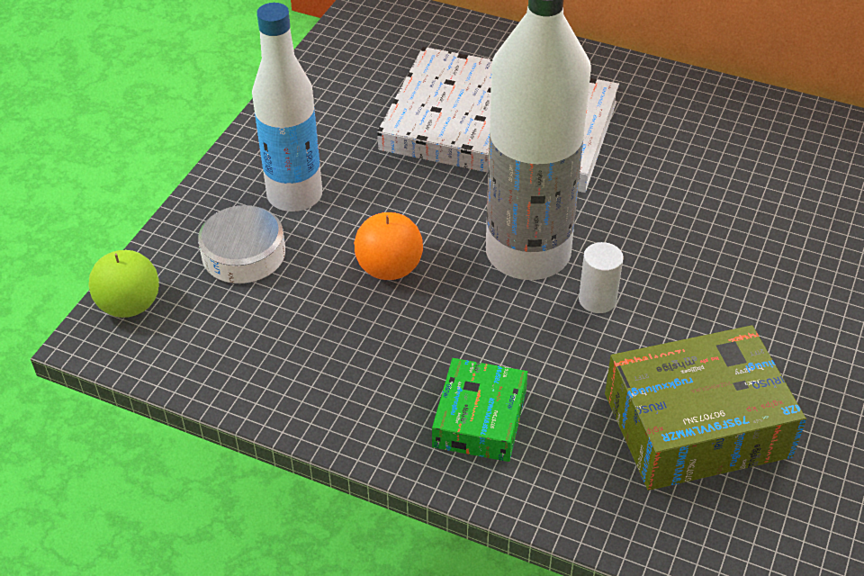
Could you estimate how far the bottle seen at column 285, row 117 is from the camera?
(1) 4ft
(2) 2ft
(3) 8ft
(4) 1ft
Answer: (1)
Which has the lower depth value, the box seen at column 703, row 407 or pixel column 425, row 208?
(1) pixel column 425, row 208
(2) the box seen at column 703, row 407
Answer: (2)
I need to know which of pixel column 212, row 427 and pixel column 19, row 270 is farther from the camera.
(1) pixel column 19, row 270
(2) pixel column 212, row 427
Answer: (1)
